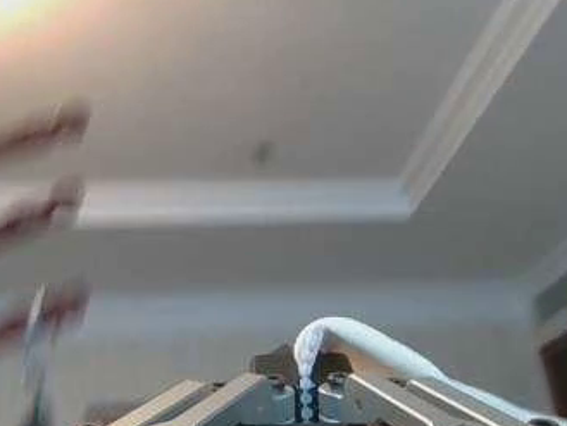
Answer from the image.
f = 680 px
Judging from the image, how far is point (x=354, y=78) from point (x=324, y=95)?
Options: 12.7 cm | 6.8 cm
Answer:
12.7 cm
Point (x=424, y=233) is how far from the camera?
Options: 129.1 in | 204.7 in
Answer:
129.1 in
